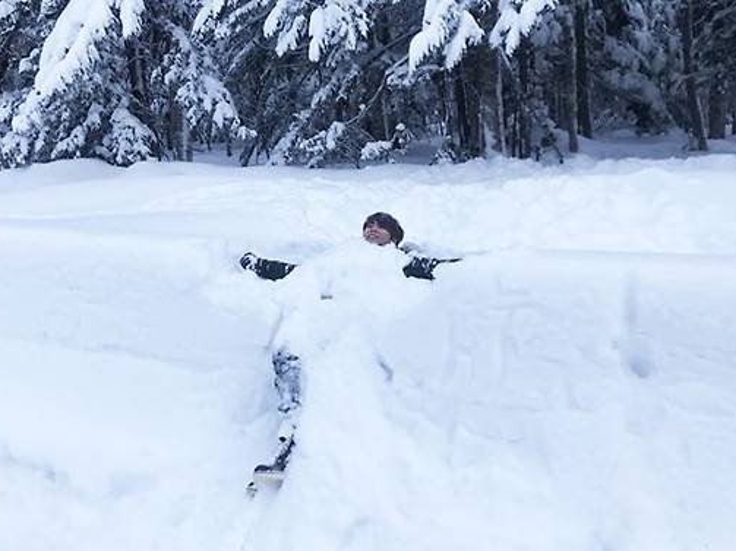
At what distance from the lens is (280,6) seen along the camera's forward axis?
1014 centimetres

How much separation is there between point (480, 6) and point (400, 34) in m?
3.10

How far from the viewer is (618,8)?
1957 centimetres

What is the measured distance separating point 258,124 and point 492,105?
3968 millimetres

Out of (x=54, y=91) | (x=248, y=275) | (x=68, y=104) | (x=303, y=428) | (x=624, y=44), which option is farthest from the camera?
(x=624, y=44)

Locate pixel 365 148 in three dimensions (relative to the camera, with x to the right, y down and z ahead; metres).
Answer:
(-0.05, -1.83, 11.55)

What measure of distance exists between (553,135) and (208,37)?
20.8 ft

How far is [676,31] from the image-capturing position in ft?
73.3

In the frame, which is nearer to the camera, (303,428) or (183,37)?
(303,428)

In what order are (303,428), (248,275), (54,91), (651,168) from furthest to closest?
(54,91)
(651,168)
(248,275)
(303,428)

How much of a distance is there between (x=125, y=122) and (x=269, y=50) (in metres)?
2.53

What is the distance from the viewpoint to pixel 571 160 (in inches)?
497

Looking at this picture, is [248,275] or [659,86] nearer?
[248,275]

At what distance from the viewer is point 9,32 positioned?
12.9 m

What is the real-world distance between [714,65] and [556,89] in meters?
7.13

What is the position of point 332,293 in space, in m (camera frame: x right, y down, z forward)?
(-0.20, 0.10, 4.61)

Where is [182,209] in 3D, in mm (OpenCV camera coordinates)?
(-1767, -626, 7547)

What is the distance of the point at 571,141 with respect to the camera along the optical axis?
674 inches

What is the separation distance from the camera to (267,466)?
4.03 meters

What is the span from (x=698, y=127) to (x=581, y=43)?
4.03m

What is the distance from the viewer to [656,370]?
11.8ft

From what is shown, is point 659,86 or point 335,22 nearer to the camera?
point 335,22

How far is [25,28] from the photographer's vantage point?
13.0 meters
